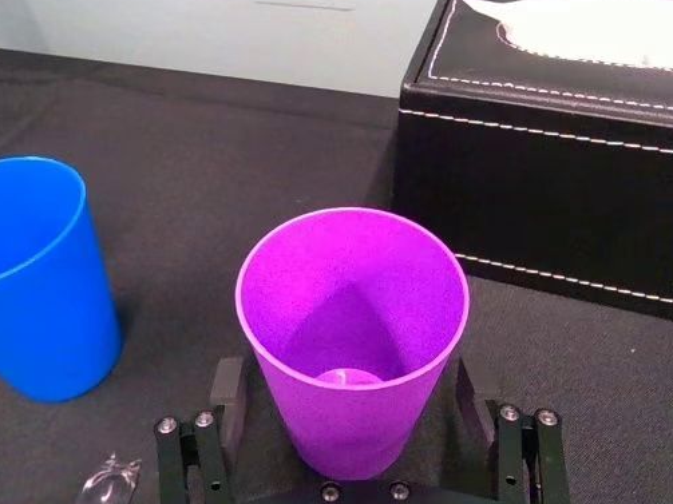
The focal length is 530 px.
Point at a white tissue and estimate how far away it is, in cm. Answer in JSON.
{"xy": [590, 26], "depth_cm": 22.1}
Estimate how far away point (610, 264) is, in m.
0.220
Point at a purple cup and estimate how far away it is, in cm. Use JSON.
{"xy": [353, 294], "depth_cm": 18.9}
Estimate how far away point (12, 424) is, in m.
0.201
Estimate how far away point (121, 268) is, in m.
0.261
